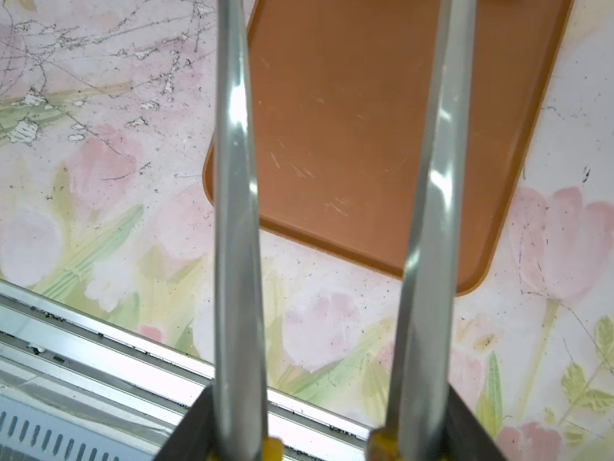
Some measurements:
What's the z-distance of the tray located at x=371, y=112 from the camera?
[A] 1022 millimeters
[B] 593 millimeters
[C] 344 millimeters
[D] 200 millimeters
C
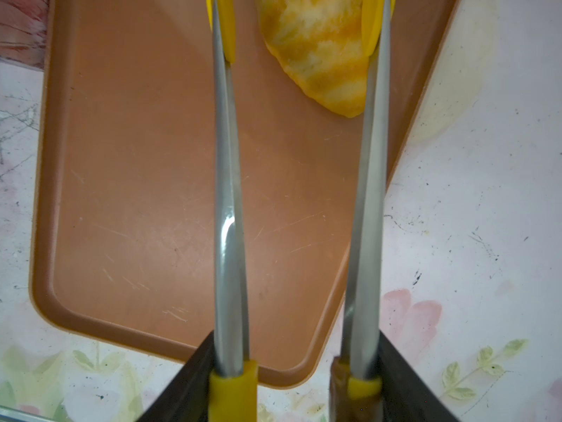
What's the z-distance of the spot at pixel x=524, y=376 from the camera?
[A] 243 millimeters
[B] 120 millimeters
A
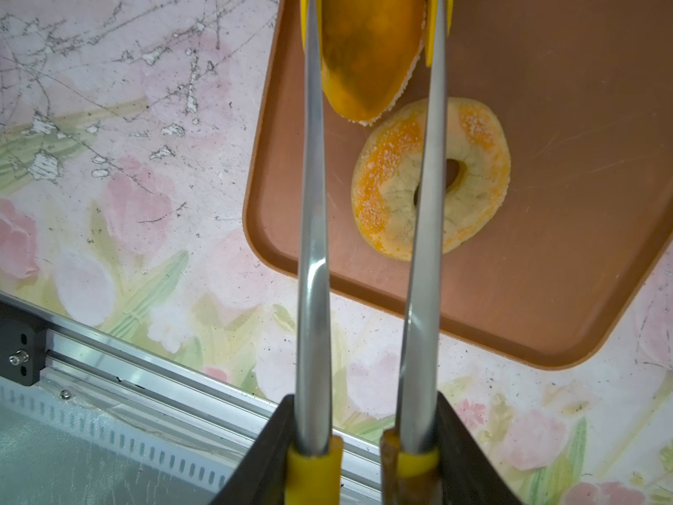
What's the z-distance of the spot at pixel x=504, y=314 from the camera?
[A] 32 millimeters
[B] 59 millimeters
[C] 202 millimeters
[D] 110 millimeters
C
